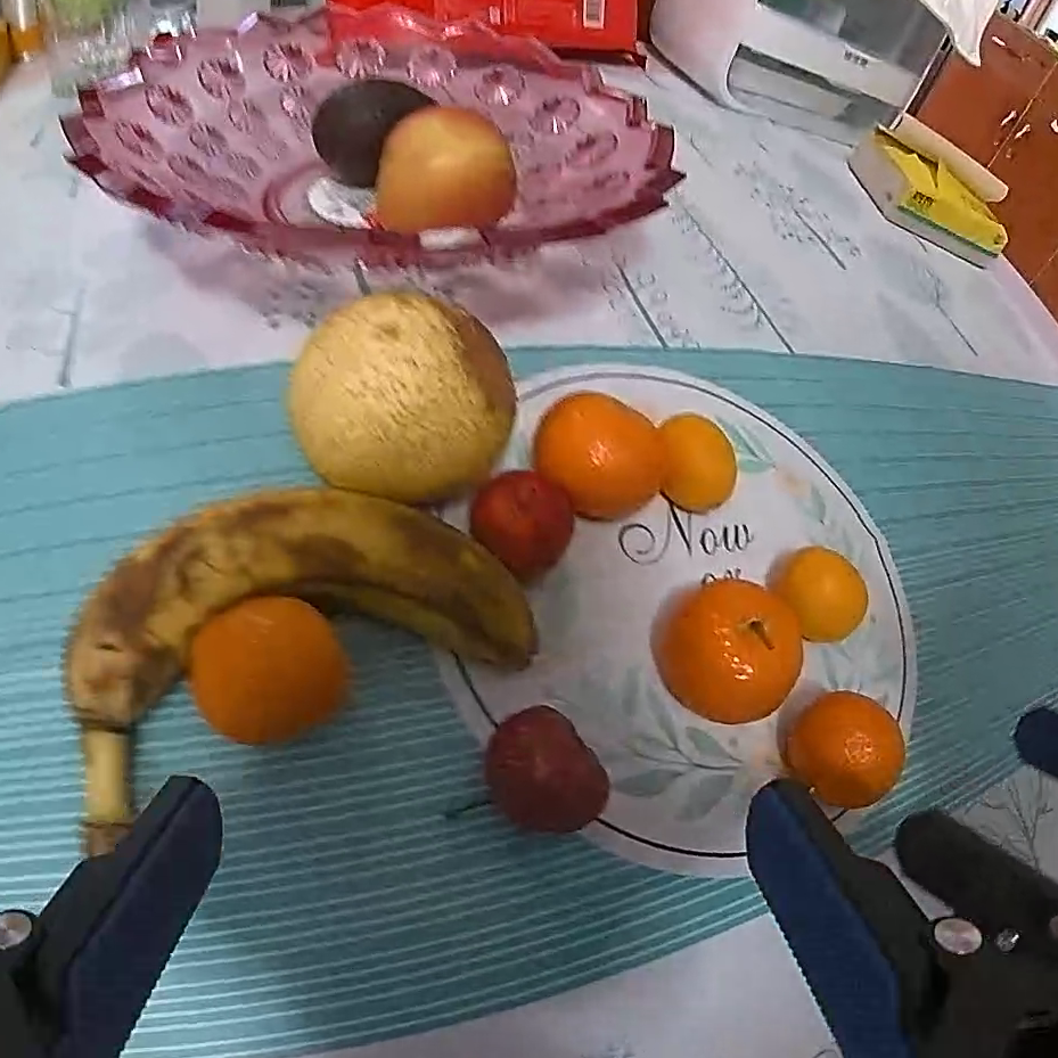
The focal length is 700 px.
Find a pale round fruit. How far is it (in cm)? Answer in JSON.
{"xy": [401, 400], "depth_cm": 17.6}
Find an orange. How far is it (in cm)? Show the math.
Position in the image: (267, 670)
Endpoints: (233, 604), (299, 736)
Apparent size = √((299 − 233)² + (736 − 604)²) = 148 px
Actual size ≈ 3.7 cm
Distance = focal length × actual size / apparent size = 700 × 3.7 / 148 = 17.5 cm
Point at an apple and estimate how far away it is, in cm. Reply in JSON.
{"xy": [443, 169], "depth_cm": 23.9}
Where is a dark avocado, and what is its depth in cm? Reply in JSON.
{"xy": [361, 123], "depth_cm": 26.6}
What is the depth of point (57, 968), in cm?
6.4
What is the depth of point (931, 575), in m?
0.271
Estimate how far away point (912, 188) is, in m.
0.422
